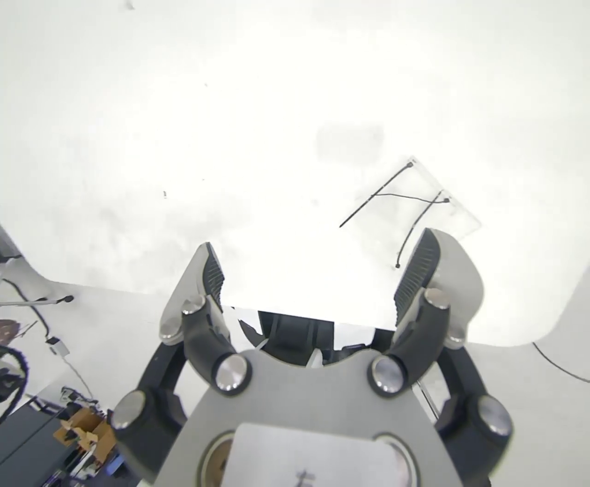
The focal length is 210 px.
- Depth estimate for the spot at [214, 284], please. Report lengths in inches.
- 3.9 in.
- Tell me how far it is between the spot at [91, 292] and the spot at [250, 17]. Report lengths in inches.
- 98.3 in.
- Given the spot at [79, 374] and the spot at [265, 258], return the one closer to the camera.
- The spot at [265, 258].
- Work out how far the spot at [425, 27] is from the camera's viewpoint. Report lengths in inches.
- 6.6 in.
- What's the distance to the spot at [91, 292] from the camera position, in inches?
- 68.5 in.
- How far off is the spot at [486, 127] from whoever took this picture, in inches?
- 7.3 in.
- I'd like the distance from the camera to the spot at [250, 17]. Report lengths in inches.
- 7.6 in.
- Distance, the spot at [214, 284] to the spot at [79, 374], in inches?
- 166.6 in.
